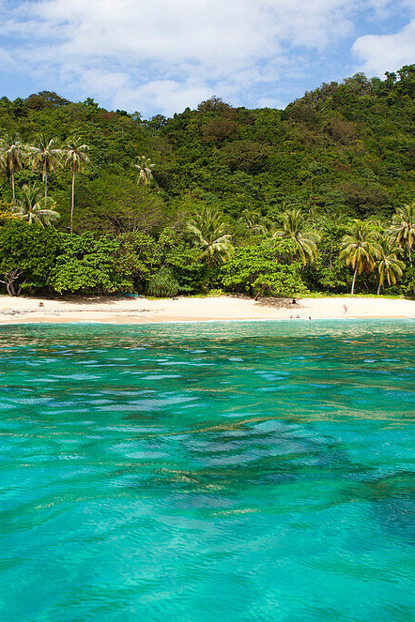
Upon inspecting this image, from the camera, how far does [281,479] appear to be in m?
6.53

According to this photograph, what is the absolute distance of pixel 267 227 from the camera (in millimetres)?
63090

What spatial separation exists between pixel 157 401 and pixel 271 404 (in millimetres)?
2218

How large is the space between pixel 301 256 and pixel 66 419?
4599 centimetres

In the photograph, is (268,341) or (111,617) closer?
(111,617)

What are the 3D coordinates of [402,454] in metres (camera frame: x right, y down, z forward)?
(2.59, 1.89, 7.60)

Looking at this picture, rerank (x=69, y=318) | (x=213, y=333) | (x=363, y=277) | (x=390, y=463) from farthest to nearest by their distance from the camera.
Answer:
1. (x=363, y=277)
2. (x=69, y=318)
3. (x=213, y=333)
4. (x=390, y=463)

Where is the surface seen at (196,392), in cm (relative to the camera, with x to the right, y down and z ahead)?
(-23, 170, 1182)

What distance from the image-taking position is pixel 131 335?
27.0 meters

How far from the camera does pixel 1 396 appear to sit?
11103mm

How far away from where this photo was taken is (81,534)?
512cm

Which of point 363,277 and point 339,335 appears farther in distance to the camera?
point 363,277

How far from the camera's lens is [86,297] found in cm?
4505

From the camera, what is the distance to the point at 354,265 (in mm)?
54573

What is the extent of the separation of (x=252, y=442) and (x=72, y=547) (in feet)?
11.9

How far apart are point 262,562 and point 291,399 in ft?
21.9

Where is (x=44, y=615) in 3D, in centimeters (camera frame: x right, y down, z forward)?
(-112, 208, 393)

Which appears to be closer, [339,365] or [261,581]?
[261,581]

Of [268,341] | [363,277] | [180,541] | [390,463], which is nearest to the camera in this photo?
[180,541]

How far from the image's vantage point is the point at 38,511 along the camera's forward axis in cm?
559

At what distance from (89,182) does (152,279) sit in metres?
16.3

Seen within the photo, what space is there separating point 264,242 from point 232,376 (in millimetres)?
38192

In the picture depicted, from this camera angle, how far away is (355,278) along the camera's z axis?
57.0 metres
